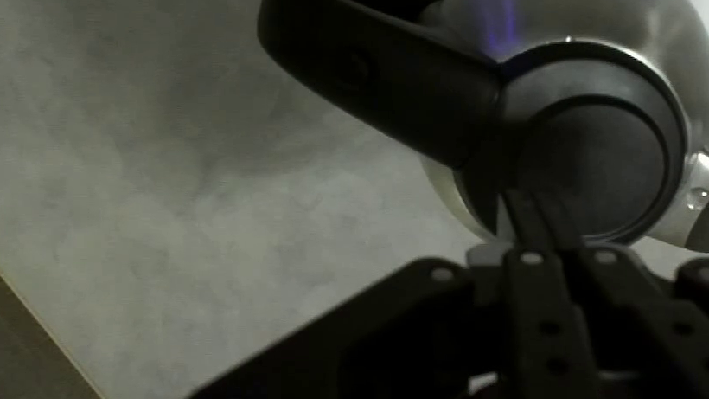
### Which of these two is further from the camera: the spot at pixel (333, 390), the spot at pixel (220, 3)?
The spot at pixel (220, 3).

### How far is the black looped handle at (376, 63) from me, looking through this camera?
22.7 centimeters.

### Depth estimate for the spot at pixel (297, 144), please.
50.3 centimeters.

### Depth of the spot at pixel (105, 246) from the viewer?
60.4 centimeters.

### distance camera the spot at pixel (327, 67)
23.8 centimeters.

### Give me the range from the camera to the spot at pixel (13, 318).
206.0 centimeters.

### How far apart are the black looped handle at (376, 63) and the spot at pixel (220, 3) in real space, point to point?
29.0 centimeters.

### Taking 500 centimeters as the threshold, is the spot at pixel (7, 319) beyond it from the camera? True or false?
False.

